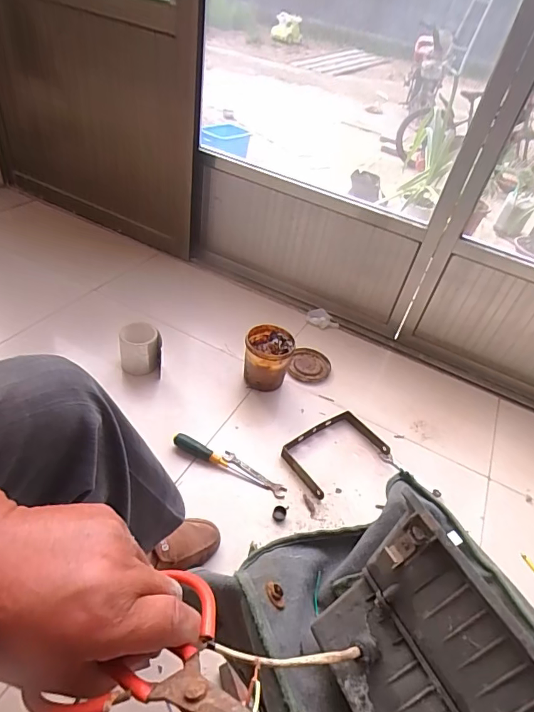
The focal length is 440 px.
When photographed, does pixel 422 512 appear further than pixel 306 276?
No

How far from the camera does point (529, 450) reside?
1.07 metres

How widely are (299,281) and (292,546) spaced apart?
41.44 inches

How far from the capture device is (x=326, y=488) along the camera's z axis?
943 mm

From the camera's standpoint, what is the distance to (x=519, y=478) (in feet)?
3.32

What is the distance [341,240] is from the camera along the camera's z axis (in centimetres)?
126.6

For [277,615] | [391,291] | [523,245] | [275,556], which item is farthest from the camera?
[523,245]

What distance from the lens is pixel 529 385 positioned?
122.5 centimetres

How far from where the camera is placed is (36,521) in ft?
0.80

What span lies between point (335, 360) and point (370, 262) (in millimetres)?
309

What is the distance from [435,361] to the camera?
1.28m

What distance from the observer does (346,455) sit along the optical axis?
101.5 cm

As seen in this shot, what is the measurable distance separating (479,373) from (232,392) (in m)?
0.70

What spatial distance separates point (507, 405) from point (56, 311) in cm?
144.9

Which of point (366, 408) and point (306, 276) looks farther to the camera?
point (306, 276)

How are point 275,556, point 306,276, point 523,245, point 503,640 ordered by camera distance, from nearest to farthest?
point 503,640
point 275,556
point 306,276
point 523,245

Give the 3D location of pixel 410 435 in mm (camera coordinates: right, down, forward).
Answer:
(349, 193, 1076)

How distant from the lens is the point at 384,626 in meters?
0.40

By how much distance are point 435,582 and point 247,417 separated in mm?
709

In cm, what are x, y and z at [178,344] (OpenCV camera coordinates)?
(-25.6, -3.3, 127.4)

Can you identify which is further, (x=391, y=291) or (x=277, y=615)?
(x=391, y=291)

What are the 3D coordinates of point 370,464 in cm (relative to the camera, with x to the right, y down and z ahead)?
(23.4, 24.6, 100.1)

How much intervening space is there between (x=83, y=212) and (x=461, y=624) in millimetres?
1858
